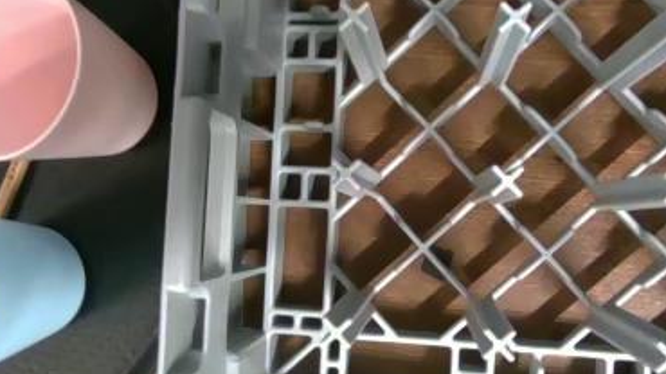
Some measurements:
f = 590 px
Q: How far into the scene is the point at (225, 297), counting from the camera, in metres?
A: Roughly 0.229 m from the viewpoint.
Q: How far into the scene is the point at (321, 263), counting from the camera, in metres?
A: Roughly 0.287 m from the viewpoint.
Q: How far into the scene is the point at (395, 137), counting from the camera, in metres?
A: Roughly 0.285 m from the viewpoint.
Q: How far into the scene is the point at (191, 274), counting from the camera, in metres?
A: Roughly 0.201 m from the viewpoint.
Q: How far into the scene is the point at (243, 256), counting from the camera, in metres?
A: Roughly 0.284 m from the viewpoint.
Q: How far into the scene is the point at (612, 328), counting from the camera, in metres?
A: Roughly 0.230 m from the viewpoint.
